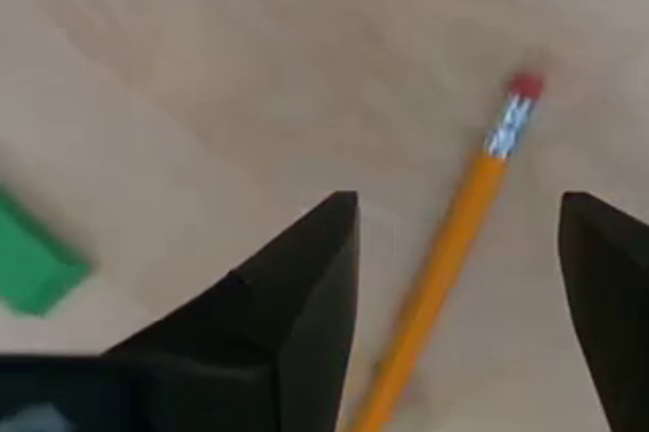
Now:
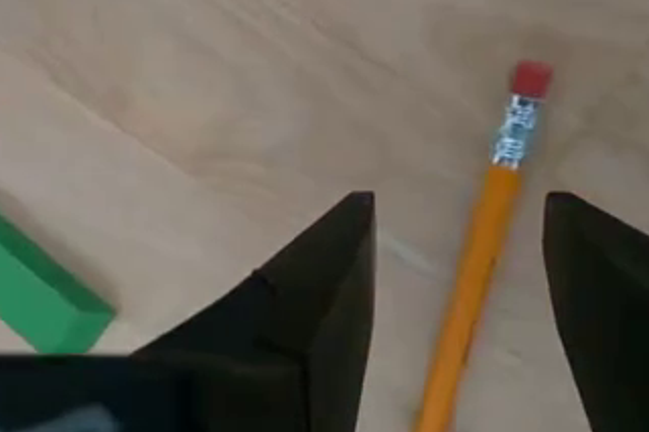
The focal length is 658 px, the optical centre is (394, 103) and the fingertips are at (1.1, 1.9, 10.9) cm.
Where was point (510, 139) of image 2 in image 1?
[504, 134]
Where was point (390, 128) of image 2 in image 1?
[396, 115]
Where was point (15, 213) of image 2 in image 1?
out of view
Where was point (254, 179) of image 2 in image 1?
[262, 147]
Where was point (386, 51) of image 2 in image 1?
[406, 51]
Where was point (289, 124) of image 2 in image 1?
[304, 102]
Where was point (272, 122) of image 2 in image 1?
[289, 99]
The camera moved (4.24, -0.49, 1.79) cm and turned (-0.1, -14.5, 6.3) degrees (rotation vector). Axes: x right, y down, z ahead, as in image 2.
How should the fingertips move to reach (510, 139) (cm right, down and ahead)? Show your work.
Same point in image 1: (504, 134)
Lens distortion: small
Without the rotation = (504, 134) rotated by (0.1, 14.5, -6.3) degrees = (689, 112)
Disparity in x = 689 - 510 = 179 px
Pixels from centre = 689 - 394 = 295 px
Depth = (focal length · move right - pixels from centre · move ahead) / disparity = (658 · 4.24 - 295 · 1.79) / 179 = (2789.92 - 528.05) / 179 = 2261.87 / 179 = 12.6 cm
Right of the camera = (x - centre x) · depth / focal length = (510 - 394) · 12.6 / 658 = 2.2 cm
Down from the camera = (y - centre y) · depth / focal length = (139 - 103) · 12.6 / 658 = 0.7 cm
From the fingertips = (right, down, depth) - fingertips = (2.2, 0.7, 12.6) - (1.1, 1.9, 10.9) = (1.1, -1.2, 1.7) cm
Would the fingertips close on that exact spot? no
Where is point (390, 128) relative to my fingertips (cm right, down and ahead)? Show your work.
Same point in image 1: (396, 115)
Lens distortion: small
Without the rotation = (396, 115) rotated by (0.1, 14.5, -6.3) degrees = (567, 105)
Disparity in x = 567 - 390 = 177 px
Pixels from centre = 567 - 394 = 173 px
Depth = (focal length · move right - pixels from centre · move ahead) / disparity = (658 · 4.24 - 173 · 1.79) / 177 = (2789.92 - 309.67) / 177 = 2480.25 / 177 = 14.0 cm
Right of the camera = (x - centre x) · depth / focal length = (390 - 394) · 14.0 / 658 = -0.1 cm
Down from the camera = (y - centre y) · depth / focal length = (128 - 103) · 14.0 / 658 = 0.5 cm
From the fingertips = (right, down, depth) - fingertips = (-0.1, 0.5, 14.0) - (1.1, 1.9, 10.9) = (-1.2, -1.4, 3.1) cm
Would the fingertips close on that exact spot? no
